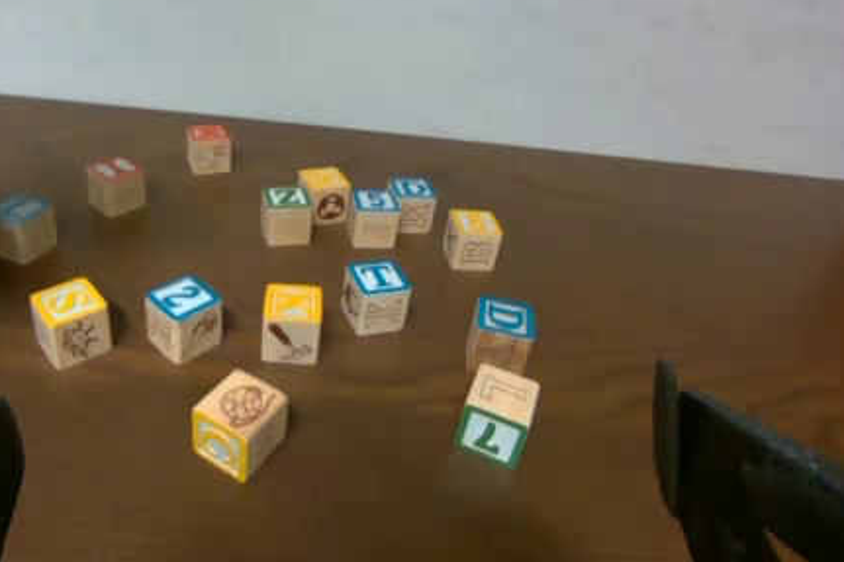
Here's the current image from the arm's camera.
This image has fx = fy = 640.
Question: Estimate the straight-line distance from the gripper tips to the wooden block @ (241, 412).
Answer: about 18.6 cm

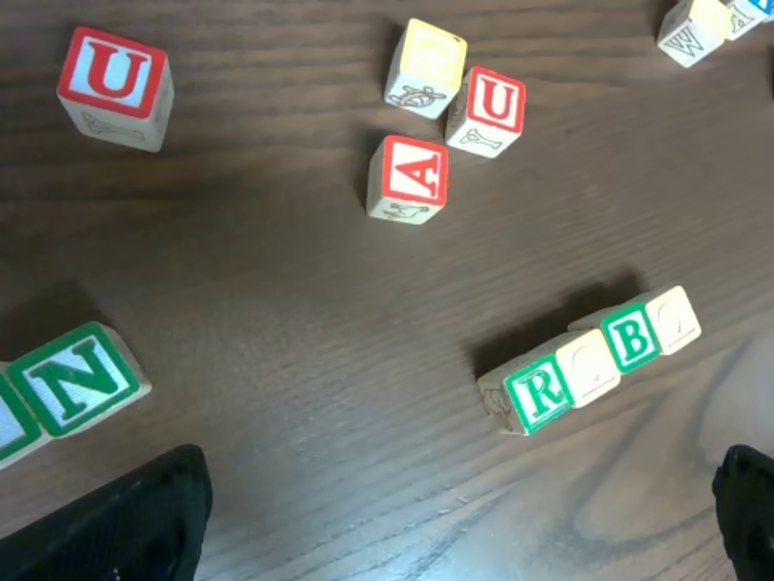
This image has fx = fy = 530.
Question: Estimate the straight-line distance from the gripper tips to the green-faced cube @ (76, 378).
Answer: about 14.9 cm

